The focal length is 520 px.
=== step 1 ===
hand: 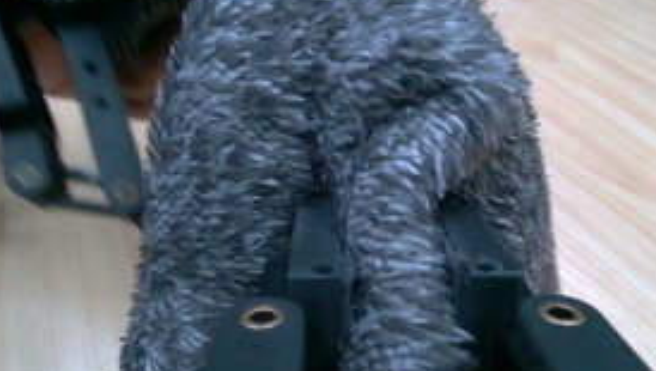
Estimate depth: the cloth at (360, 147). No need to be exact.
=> Around 9 centimeters
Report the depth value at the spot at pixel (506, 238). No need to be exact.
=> Around 10 centimeters
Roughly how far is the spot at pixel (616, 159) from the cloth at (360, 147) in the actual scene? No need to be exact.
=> Around 28 centimeters
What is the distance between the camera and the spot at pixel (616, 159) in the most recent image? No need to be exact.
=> Around 31 centimeters
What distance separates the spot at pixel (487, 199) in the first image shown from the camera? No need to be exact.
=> Around 10 centimeters
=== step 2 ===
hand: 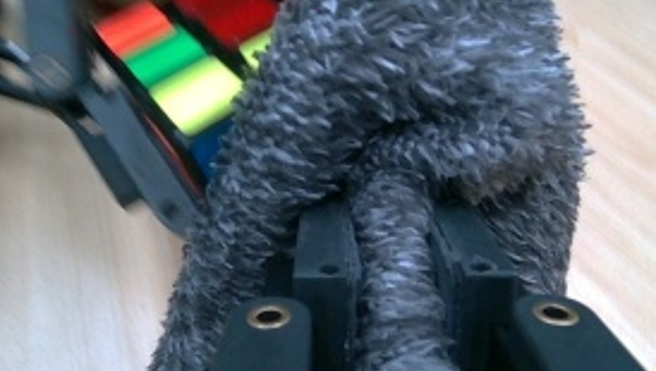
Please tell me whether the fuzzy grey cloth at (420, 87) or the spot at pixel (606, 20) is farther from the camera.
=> The spot at pixel (606, 20)
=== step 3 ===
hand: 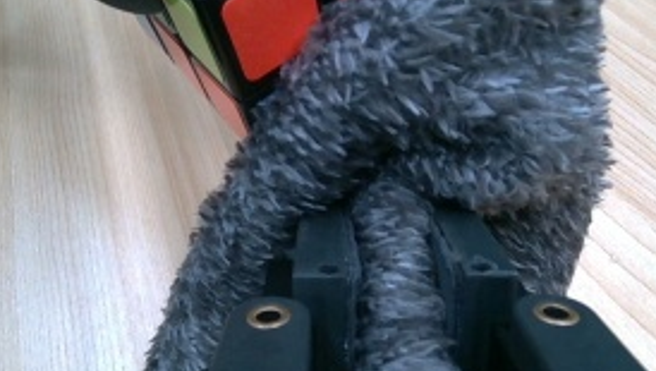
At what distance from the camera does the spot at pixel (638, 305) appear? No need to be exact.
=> Around 19 centimeters
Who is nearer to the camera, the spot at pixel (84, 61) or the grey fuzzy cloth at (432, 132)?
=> The grey fuzzy cloth at (432, 132)
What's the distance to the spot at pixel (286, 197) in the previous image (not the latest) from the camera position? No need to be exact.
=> Around 9 centimeters
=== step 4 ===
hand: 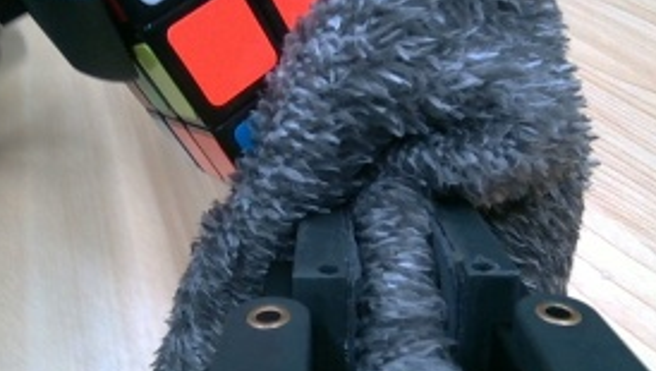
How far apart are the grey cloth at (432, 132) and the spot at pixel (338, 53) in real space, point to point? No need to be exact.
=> Around 2 centimeters
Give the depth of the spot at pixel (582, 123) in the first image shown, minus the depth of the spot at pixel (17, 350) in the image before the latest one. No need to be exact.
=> 17 centimeters
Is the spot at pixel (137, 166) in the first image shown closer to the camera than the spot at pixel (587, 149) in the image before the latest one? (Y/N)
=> N
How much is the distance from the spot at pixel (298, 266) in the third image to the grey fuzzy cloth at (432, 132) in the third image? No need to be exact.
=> Around 3 centimeters
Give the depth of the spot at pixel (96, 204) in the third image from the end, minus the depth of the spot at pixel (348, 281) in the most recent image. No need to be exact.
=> 19 centimeters
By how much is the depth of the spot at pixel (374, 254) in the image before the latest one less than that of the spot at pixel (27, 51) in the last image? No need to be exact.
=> 29 centimeters
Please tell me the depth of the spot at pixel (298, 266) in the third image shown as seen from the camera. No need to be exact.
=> Around 8 centimeters
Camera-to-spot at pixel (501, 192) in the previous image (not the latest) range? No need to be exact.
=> Around 9 centimeters
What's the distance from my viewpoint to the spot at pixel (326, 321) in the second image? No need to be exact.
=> Around 7 centimeters
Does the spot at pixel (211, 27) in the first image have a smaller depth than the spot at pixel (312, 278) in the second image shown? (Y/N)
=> N
